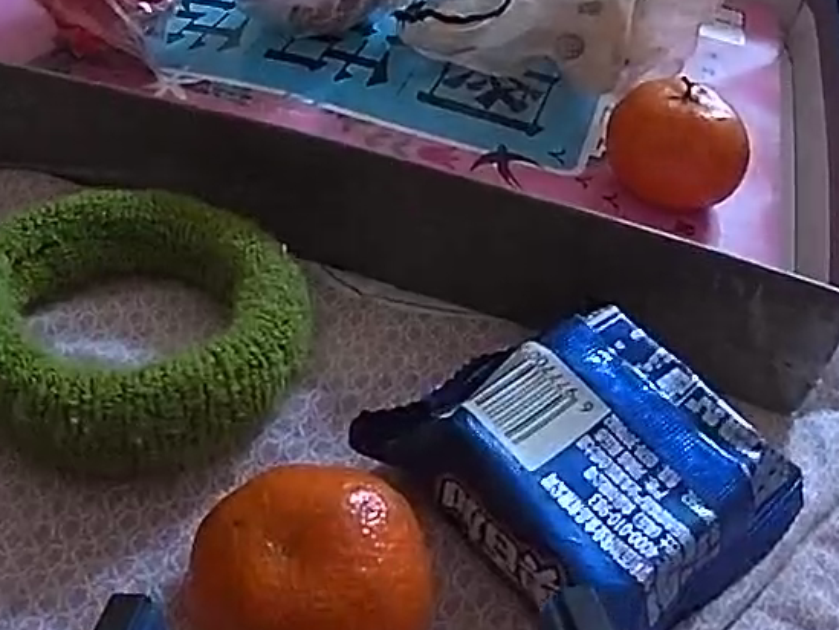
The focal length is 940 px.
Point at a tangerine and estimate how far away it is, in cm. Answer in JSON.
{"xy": [309, 583], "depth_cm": 13.7}
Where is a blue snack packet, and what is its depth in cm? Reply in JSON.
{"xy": [584, 468], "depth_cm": 16.1}
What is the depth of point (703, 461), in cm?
16.3
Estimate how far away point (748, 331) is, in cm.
19.5
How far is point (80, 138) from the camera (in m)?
0.226
